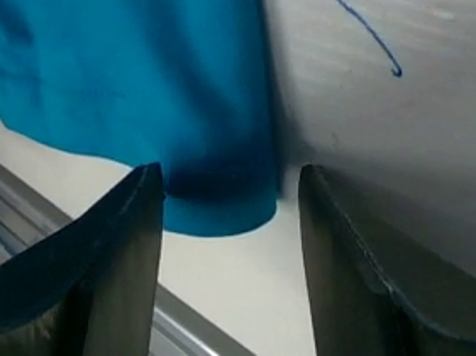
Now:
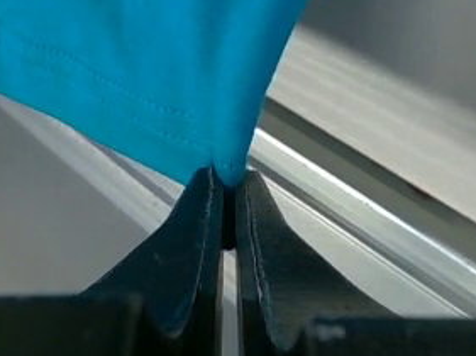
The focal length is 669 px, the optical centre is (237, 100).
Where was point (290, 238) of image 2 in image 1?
on the gripper
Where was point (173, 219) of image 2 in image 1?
on the gripper
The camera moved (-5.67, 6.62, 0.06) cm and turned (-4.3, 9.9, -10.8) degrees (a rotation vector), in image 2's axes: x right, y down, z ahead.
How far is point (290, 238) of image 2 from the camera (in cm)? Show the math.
Same point in image 1: it moves with the camera, so can't triangulate
Depth by eye ≈ 10.0 cm
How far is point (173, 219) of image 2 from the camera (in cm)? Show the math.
Same point in image 1: it moves with the camera, so can't triangulate
Depth by eye ≈ 10.8 cm
